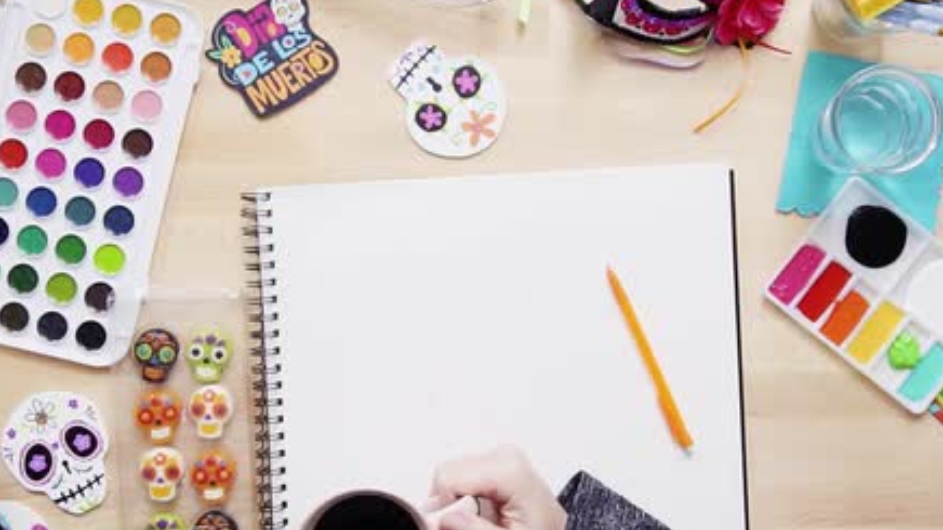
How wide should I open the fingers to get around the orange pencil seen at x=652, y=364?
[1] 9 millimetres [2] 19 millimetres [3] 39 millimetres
[1] 9 millimetres

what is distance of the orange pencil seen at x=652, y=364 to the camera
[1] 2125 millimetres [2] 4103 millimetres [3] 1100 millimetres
[3] 1100 millimetres

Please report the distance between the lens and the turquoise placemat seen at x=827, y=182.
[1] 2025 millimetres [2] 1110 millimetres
[2] 1110 millimetres

